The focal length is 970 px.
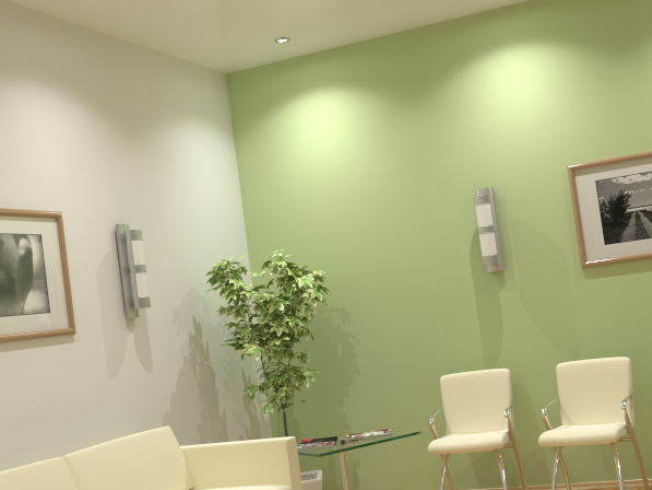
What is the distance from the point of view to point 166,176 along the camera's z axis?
6.66 metres

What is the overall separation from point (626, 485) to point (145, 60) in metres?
4.28

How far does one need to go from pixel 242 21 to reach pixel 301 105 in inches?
44.2

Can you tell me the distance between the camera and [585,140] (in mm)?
6420

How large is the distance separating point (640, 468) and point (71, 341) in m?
3.52

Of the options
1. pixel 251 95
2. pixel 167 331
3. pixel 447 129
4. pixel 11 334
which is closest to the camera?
pixel 11 334

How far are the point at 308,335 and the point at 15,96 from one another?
266cm

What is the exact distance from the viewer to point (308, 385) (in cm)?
661

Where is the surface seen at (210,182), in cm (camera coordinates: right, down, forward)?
(-84, -46, 716)

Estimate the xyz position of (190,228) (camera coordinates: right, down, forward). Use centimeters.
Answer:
(-94, -12, 683)

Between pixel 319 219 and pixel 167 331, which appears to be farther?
pixel 319 219

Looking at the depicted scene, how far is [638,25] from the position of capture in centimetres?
628

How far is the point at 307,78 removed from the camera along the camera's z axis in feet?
24.0

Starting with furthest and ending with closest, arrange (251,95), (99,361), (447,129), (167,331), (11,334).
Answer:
(251,95)
(447,129)
(167,331)
(99,361)
(11,334)

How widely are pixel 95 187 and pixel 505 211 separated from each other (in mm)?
2720

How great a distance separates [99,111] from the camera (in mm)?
6105

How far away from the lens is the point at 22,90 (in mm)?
5504

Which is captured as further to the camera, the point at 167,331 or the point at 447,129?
the point at 447,129

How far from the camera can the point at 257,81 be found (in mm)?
7487

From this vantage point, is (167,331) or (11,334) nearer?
(11,334)

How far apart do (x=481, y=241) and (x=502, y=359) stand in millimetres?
837

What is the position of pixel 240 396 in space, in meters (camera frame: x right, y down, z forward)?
(-0.62, 1.10, 7.09)

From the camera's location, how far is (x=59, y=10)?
5.75 meters
